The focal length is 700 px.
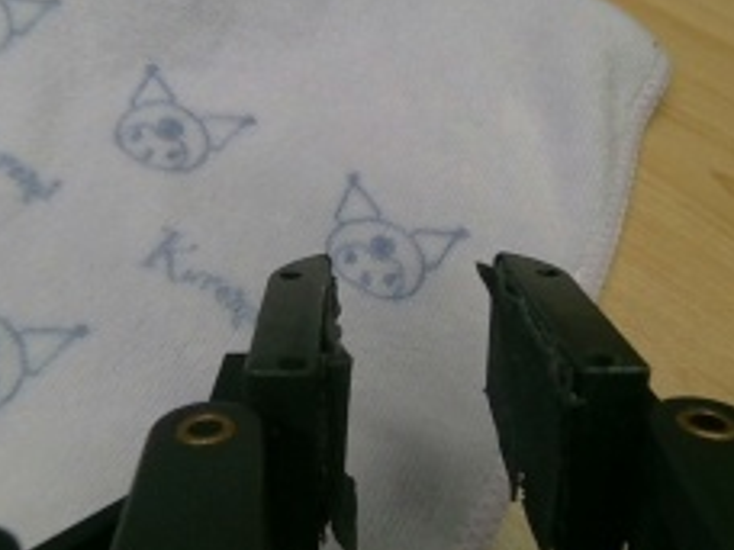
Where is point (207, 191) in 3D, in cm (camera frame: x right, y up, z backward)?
(-3.5, 1.9, -15.4)

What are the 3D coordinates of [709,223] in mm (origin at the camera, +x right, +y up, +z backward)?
(82, 12, -168)

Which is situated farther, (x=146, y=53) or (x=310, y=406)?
(x=146, y=53)

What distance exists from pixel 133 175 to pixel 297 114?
4.1 cm

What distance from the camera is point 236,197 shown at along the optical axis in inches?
6.06

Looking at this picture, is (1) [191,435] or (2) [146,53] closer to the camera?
(1) [191,435]

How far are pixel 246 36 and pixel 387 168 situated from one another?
0.167 ft

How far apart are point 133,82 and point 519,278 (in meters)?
0.114

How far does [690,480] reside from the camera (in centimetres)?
6.2

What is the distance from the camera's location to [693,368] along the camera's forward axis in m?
0.151

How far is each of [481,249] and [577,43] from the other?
73 mm

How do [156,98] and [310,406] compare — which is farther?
[156,98]

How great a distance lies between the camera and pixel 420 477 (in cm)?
13.3

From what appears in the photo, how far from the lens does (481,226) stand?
0.522 feet

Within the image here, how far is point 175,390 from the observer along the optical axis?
13.3 cm

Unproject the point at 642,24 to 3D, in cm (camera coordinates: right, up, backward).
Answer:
(7.7, 7.0, -19.5)

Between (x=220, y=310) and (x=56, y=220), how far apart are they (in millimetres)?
41

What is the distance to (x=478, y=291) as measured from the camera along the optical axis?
0.152 meters

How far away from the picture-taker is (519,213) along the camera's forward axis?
162mm

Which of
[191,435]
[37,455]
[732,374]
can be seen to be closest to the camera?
[191,435]

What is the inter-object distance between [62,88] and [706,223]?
0.155 metres

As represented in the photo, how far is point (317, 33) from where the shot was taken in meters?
0.177

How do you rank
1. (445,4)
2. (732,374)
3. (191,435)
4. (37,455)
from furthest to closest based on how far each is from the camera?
1. (445,4)
2. (732,374)
3. (37,455)
4. (191,435)
